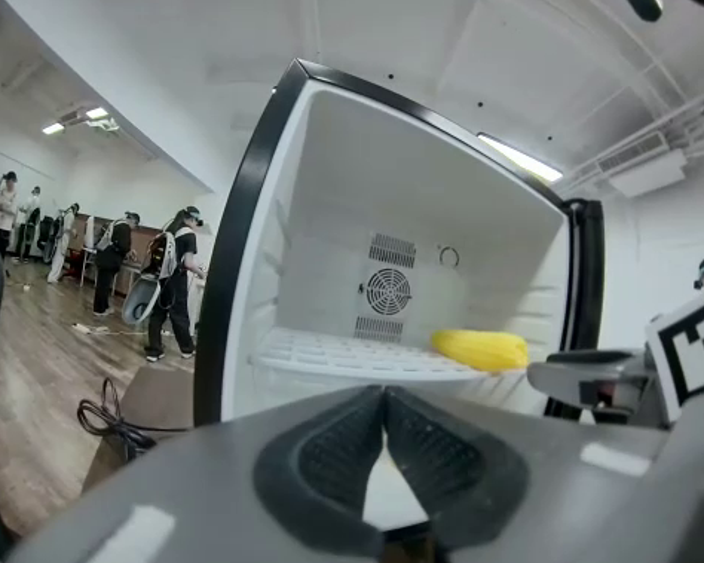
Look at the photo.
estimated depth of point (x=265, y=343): 0.235 metres
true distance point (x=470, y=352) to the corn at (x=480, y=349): 0.016 metres
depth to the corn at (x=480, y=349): 0.253 metres
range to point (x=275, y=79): 2.101 metres
